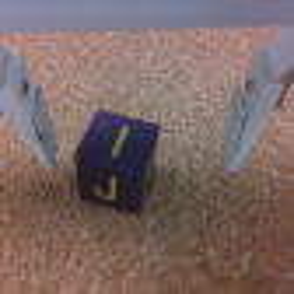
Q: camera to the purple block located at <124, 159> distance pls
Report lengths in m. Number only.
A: 0.162
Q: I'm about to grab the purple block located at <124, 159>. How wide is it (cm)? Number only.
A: 3.1
